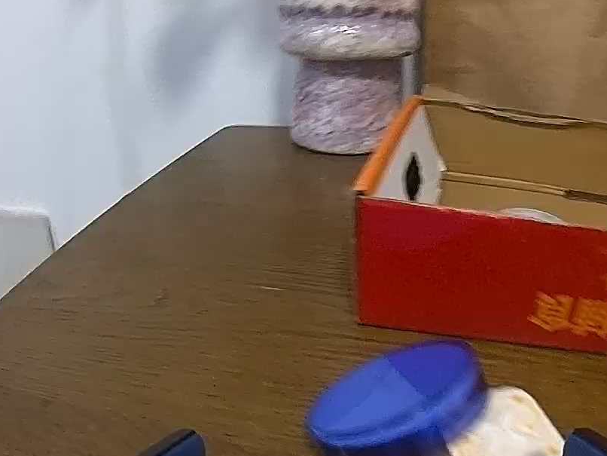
Input: Should the camera pan left to bring the red box at pixel x=440, y=259 to the centre of the shot?
a) no b) yes
Output: a)
Input: Suppose the image is mirrored so that its top and bottom trade places. Is the blue lid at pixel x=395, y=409 then on the left or right side?
a) left b) right
Output: b)
Input: Which border of the image, right or left, is nearer to the blue lid?
a) left b) right
Output: b)
